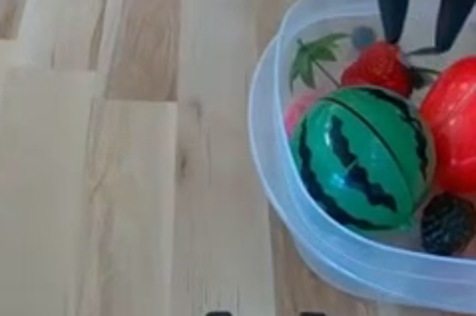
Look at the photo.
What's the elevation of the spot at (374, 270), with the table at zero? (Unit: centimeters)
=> 2.5 cm
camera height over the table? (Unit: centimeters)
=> 23.9 cm
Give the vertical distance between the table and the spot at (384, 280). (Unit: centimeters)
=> 2.1 cm
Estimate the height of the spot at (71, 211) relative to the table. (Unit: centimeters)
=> 0.0 cm
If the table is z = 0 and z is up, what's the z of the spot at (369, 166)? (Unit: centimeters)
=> 6.0 cm
